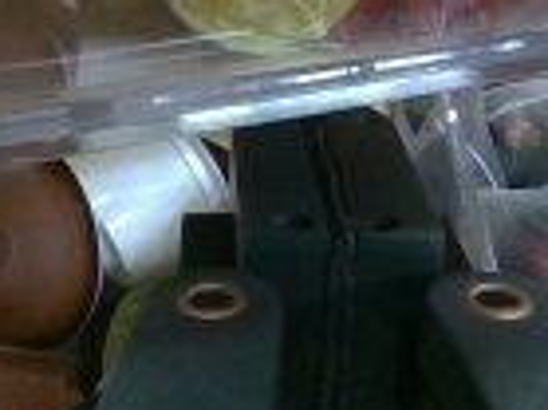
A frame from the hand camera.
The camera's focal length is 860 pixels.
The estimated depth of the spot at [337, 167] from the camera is 0.10 m.
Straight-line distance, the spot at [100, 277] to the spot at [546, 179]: 0.12 m.
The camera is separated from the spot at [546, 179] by 0.23 m.
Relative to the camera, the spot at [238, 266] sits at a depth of 0.09 m.
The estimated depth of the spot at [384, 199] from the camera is 0.09 m.
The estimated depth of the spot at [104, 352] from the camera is 0.19 m.
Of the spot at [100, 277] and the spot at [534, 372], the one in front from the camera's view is the spot at [534, 372].
